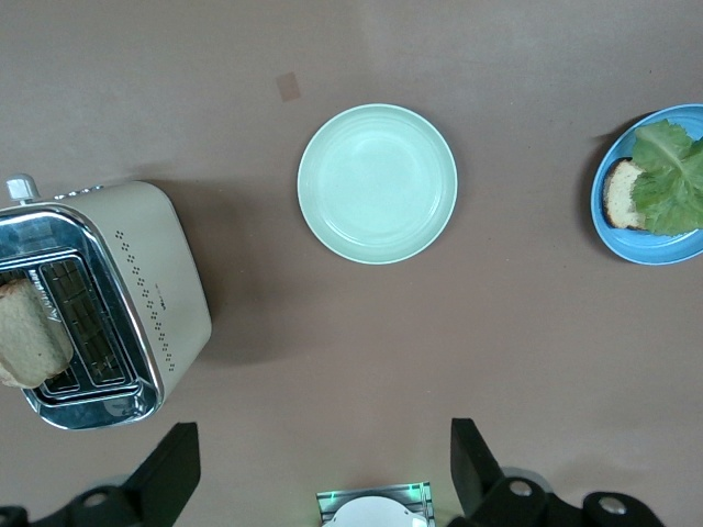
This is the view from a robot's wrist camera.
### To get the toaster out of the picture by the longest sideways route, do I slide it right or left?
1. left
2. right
2. right

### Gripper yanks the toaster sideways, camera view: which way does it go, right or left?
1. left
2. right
2. right

